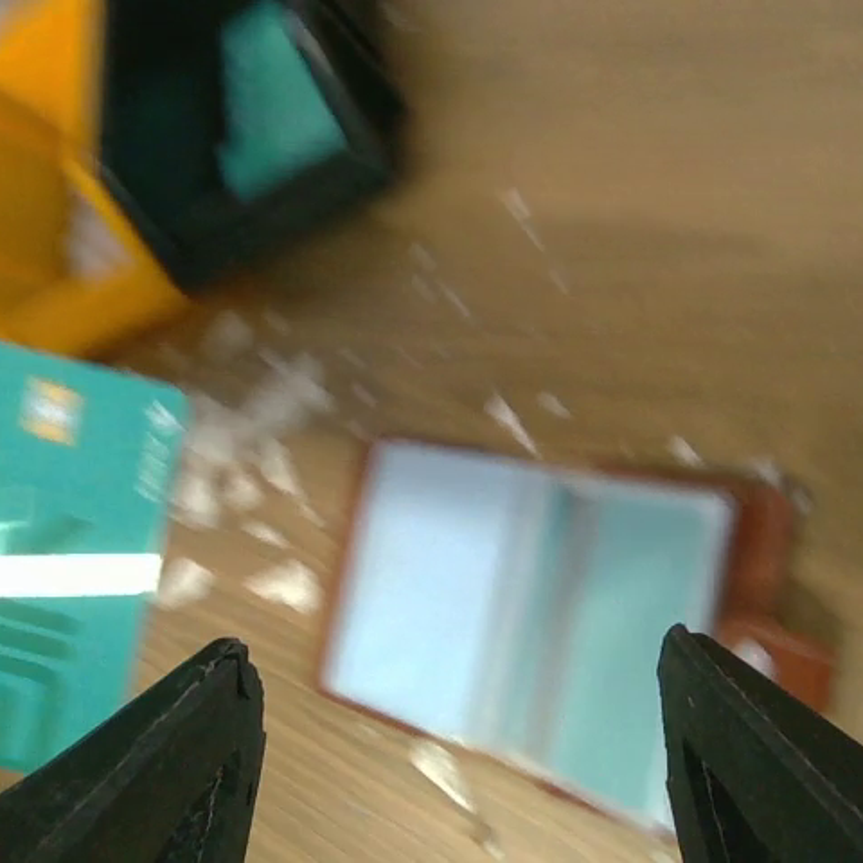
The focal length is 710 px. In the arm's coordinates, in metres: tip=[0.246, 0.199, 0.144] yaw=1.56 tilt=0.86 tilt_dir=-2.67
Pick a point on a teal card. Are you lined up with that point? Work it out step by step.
Teal card: at (49, 453)
Going straight down, the gripper lands at: (679, 649)
Offset right in the image: about -0.084 m
Offset up in the image: about 0.040 m
Image right, in the arm's axes = (cos(yaw), sin(yaw)) = (cos(1.56), sin(1.56)) = (0.011, 1.000)
Image up, in the arm's axes = (-sin(yaw), cos(yaw)) = (-1.000, 0.011)
Move = offset right * image right + offset up * image up = -0.084 * (0.011, 1.000) + 0.040 * (-1.000, 0.011) = (-0.041, -0.084) m
Target = tip + move = (0.246, 0.199) + (-0.041, -0.084) = (0.205, 0.115) m
Length of the move = sqrt((-0.041)^2 + (-0.084)^2) = 0.093 m
Lined up (within 0.02 m)? 0.093 >= 0.02, so no
